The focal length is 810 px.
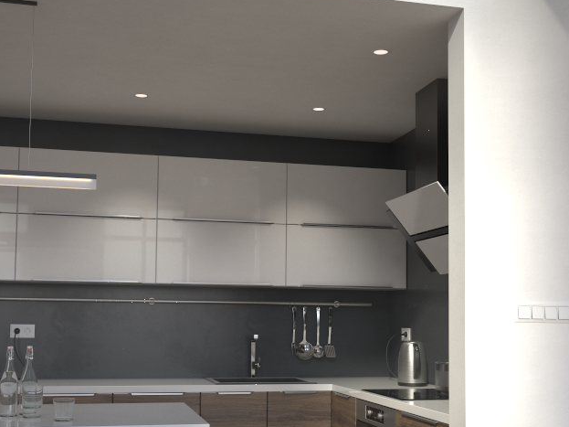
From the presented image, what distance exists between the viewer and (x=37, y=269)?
4818mm

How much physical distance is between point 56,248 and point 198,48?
5.56 ft

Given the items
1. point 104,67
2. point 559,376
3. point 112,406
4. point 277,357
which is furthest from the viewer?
point 277,357

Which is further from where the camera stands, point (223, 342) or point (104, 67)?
point (223, 342)

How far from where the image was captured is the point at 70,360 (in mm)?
5096

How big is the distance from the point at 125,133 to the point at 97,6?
2021 mm

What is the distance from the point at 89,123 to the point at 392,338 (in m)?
2.49

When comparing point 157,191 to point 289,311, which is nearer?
point 157,191

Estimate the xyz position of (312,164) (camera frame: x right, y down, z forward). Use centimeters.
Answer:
(20, -34, 564)

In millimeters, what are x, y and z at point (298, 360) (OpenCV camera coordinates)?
(93, 997, 5440)

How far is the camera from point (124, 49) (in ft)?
12.8

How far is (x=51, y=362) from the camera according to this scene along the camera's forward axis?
5.07 meters

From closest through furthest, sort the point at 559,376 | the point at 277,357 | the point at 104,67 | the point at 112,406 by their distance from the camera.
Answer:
the point at 559,376 → the point at 112,406 → the point at 104,67 → the point at 277,357

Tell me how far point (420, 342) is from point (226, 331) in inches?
51.9

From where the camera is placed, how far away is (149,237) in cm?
500

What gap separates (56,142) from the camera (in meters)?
5.25

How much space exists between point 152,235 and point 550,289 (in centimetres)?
257

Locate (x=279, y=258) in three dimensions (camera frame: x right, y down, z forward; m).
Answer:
(-0.03, 0.29, 5.17)

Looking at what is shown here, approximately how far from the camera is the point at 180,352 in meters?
5.26

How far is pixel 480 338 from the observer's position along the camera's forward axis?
3.18 meters

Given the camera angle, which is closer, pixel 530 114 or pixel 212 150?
pixel 530 114

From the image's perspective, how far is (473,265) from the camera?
10.5 feet

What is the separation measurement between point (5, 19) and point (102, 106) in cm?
140
